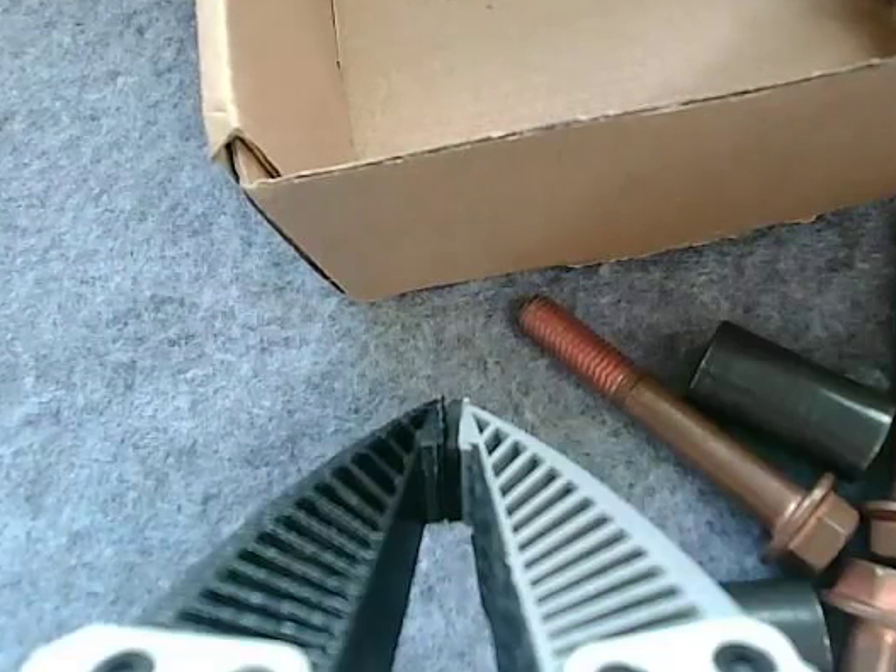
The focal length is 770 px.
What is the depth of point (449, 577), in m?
0.15
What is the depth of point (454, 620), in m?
0.14
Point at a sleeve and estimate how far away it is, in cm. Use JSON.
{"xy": [791, 395], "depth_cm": 13.5}
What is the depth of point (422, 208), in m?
0.12
